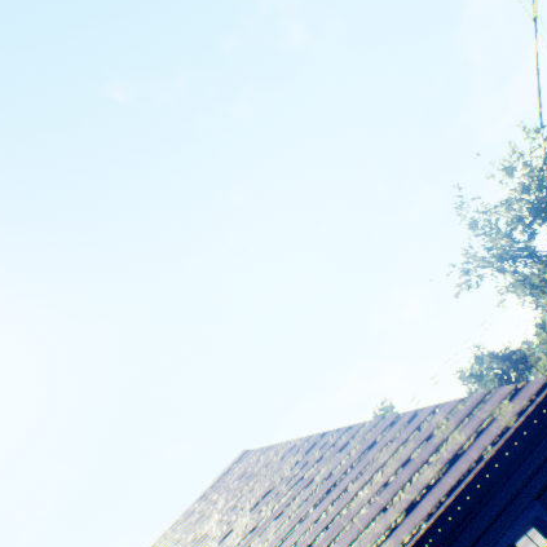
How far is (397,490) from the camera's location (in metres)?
5.81

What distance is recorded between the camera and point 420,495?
541 centimetres

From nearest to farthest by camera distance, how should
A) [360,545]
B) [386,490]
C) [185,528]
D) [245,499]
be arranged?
[360,545]
[386,490]
[245,499]
[185,528]

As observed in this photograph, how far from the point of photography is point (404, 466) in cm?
610

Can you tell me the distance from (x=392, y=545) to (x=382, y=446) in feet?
5.95

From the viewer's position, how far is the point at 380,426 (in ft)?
24.2

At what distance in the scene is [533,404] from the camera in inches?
200

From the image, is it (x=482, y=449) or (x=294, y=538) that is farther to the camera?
(x=294, y=538)

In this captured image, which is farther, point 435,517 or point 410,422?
point 410,422

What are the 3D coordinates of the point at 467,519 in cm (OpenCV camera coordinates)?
(237, 297, 505)

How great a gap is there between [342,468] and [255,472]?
3.39 meters

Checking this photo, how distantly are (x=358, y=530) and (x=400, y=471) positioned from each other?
0.97 meters

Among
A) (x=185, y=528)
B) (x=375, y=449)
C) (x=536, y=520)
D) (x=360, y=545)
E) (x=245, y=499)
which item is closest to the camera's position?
(x=360, y=545)

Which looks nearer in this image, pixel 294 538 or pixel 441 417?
pixel 441 417

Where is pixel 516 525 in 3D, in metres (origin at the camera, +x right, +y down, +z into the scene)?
(2.85, 2.93, 4.83)

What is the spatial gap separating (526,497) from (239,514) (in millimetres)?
5972

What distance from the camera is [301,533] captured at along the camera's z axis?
267 inches

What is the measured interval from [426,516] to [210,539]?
5762 mm

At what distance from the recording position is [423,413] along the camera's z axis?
6.71 m

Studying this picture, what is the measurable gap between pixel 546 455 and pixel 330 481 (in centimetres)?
353

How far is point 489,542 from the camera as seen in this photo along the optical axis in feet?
16.0

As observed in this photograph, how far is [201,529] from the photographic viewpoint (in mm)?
9874

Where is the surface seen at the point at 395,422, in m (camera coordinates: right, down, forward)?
(2.12, 2.54, 7.14)
